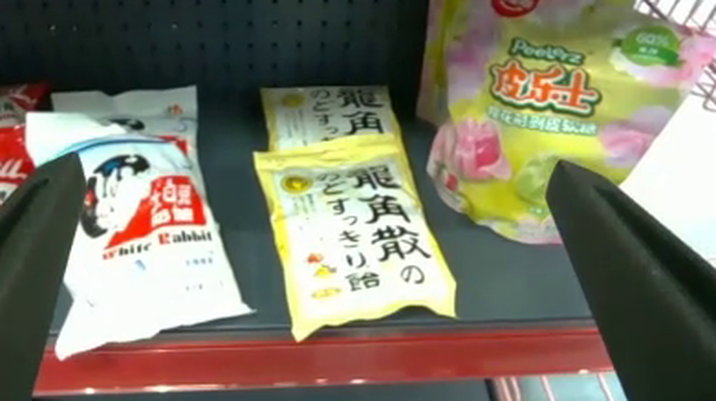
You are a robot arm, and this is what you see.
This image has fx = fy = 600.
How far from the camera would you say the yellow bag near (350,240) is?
Maybe 44.7 centimetres.
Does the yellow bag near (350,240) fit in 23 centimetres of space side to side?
Yes
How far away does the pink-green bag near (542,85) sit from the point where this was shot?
About 41.2 centimetres.
